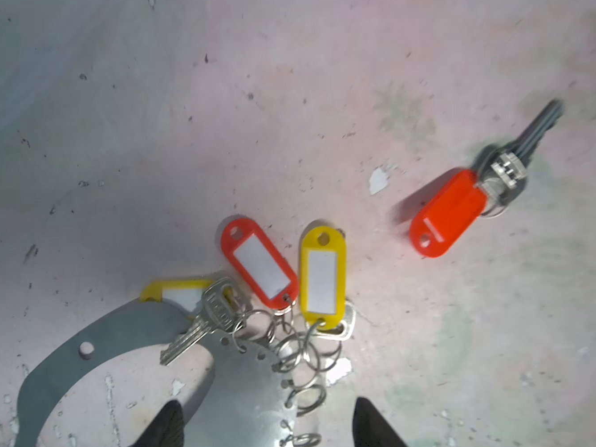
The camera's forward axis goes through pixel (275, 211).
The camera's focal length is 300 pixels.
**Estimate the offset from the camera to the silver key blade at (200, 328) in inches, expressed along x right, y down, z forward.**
-1.3, 1.7, 6.2

